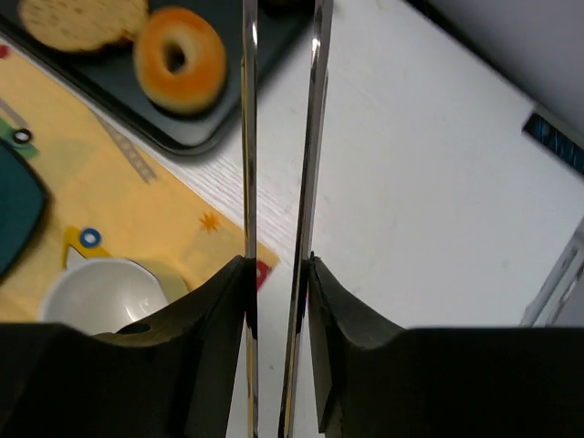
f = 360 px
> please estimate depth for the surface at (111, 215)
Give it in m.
approximately 0.339 m
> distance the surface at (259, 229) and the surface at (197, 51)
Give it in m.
approximately 0.175 m
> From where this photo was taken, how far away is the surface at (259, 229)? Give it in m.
approximately 0.355 m
